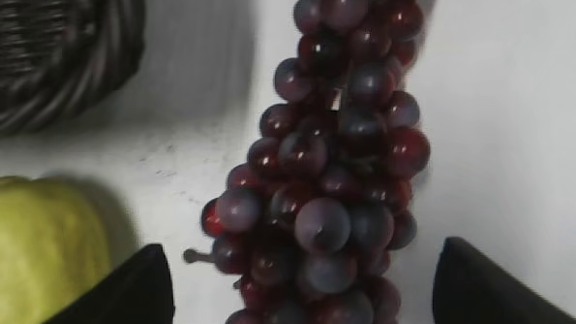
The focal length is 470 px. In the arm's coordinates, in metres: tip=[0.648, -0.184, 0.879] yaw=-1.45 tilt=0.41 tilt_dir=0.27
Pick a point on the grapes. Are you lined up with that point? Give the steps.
Grapes: at (329, 189)
Where the gripper would land: (311, 258)
Offset right in the image ≈ 0.006 m
Offset up in the image ≈ 0.021 m
Image right, in the arm's axes = (cos(yaw), sin(yaw)) = (cos(-1.45), sin(-1.45)) = (0.121, -0.993)
Image up, in the arm's axes = (-sin(yaw), cos(yaw)) = (0.993, 0.121)
Move = offset right × image right + offset up × image up = 0.006 × (0.121, -0.993) + 0.021 × (0.993, 0.121) = (0.022, -0.003) m
New position = tip + move = (0.648, -0.184) + (0.022, -0.003) = (0.670, -0.187) m
Distance to move = √(0.022² + (-0.003)²) = 0.022 m
Lined up (within 0.02 m)? 0.022 ≥ 0.02, so no
